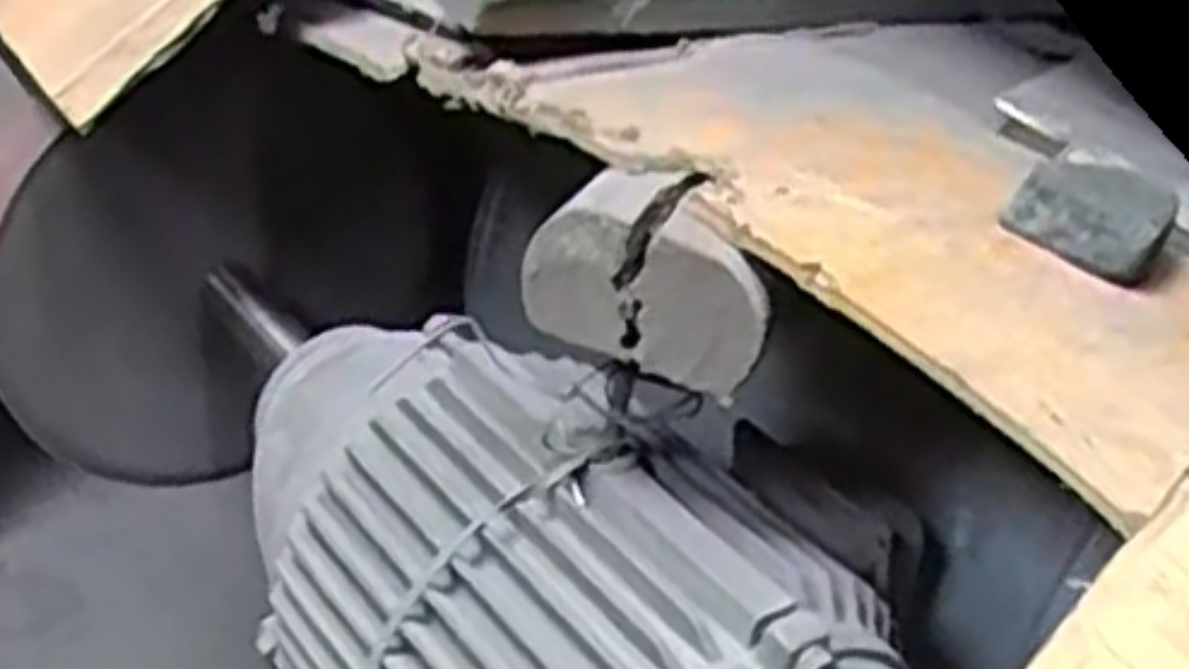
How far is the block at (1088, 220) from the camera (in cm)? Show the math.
Opposite edges: (1024, 177), (1164, 247)
Real span ≈ 5.4 cm
Apparent span = √((1164 − 1024)² + (247 − 177)²) = 157 px
Focal length ≈ 1480 px
Distance from the camera = focal length × real span / apparent span = 1480 × 5.4 / 157 = 50.9 cm
